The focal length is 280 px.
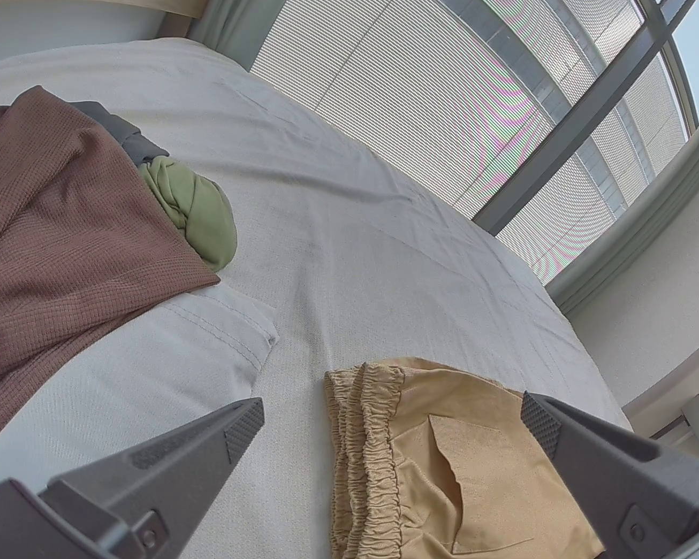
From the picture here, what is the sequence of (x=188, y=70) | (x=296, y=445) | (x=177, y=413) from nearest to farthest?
1. (x=177, y=413)
2. (x=296, y=445)
3. (x=188, y=70)

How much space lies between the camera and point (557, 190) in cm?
118.8

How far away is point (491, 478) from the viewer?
0.655 ft

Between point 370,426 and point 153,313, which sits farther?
point 370,426

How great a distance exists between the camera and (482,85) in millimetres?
937

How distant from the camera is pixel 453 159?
3.824 ft

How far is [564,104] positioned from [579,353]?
3.897 feet

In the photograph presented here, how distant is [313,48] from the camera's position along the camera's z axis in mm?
848

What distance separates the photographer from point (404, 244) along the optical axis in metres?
0.525

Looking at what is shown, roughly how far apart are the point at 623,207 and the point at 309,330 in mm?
2065

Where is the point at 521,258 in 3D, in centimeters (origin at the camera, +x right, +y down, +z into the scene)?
(99.5, -11.7, 142.6)

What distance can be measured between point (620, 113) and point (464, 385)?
1711mm

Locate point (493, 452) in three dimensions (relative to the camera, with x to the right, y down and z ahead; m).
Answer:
(0.137, 0.176, 0.229)

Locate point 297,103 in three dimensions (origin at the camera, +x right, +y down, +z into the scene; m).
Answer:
(-0.202, -0.627, 0.887)

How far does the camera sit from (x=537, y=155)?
3.716ft

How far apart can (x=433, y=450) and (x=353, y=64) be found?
3.911 ft

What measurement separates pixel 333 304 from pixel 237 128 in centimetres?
38.9

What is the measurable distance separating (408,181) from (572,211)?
109.0 cm

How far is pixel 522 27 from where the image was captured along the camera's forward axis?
75.2 centimetres

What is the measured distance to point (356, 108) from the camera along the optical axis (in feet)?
3.317

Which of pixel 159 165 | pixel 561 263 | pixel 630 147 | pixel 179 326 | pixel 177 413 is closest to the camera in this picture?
pixel 177 413

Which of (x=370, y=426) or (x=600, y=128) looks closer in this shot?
(x=370, y=426)
